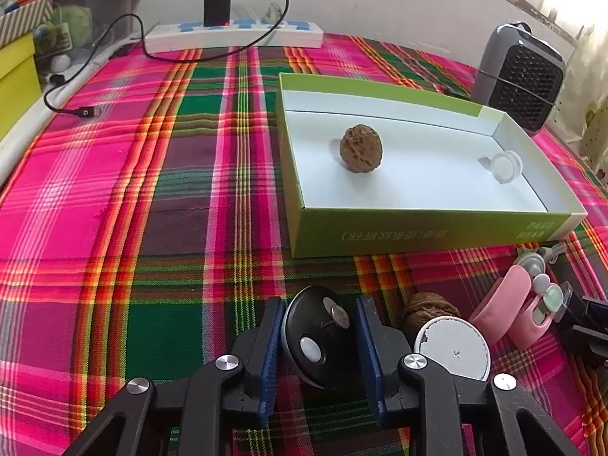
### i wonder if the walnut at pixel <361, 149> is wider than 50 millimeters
no

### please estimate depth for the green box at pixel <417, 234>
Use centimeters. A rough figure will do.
15 centimeters or so.

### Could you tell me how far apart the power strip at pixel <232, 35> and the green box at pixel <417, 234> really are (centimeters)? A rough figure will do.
Approximately 36 centimeters.

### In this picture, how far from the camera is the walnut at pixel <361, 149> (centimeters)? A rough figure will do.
I'd say 18 centimeters.

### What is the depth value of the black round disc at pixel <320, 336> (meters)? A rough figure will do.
Depth: 0.10 meters.

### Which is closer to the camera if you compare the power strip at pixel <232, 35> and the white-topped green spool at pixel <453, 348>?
The white-topped green spool is closer to the camera.

